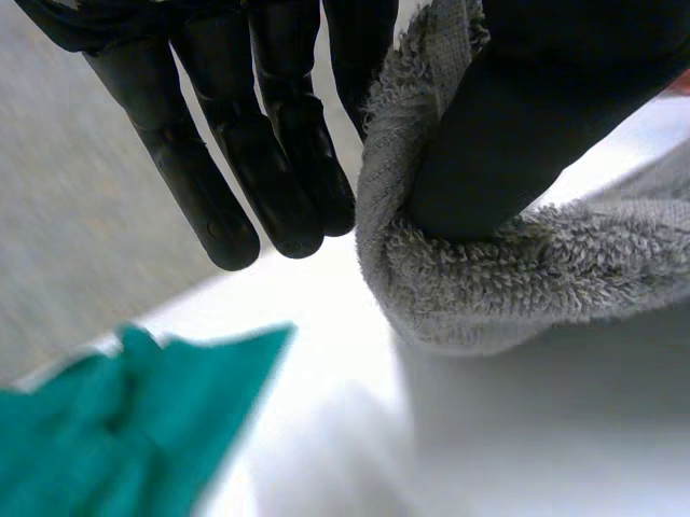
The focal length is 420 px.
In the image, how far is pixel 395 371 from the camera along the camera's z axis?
0.312 meters

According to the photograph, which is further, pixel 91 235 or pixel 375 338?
pixel 91 235

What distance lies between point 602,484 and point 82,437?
33.9cm

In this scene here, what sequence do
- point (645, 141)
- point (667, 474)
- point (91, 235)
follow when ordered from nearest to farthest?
point (667, 474) → point (645, 141) → point (91, 235)

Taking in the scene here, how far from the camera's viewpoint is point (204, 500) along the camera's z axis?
26.9cm

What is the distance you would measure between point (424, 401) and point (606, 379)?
0.106 meters

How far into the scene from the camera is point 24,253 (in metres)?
0.578

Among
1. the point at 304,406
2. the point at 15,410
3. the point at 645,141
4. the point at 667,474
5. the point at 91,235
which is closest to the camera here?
the point at 667,474

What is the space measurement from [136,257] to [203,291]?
0.359ft

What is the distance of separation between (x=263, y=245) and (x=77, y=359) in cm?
31.7

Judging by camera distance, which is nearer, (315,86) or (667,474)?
(667,474)

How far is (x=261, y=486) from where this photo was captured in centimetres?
26.3

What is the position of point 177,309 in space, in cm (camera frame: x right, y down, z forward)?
(-24.9, 7.0, 62.4)

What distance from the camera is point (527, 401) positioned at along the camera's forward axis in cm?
24.6

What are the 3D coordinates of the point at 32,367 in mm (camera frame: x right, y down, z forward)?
(-460, 155, 616)

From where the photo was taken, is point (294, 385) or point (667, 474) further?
point (294, 385)

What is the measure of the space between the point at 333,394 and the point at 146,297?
45.4 centimetres

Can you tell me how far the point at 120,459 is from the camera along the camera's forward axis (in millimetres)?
286

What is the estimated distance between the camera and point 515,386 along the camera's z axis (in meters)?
0.258

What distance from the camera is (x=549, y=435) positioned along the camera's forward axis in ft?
0.732

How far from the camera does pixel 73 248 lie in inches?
23.58

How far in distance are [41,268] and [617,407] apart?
684 mm

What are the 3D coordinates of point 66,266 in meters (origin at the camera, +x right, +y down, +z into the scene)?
(-0.401, 0.006, 0.601)
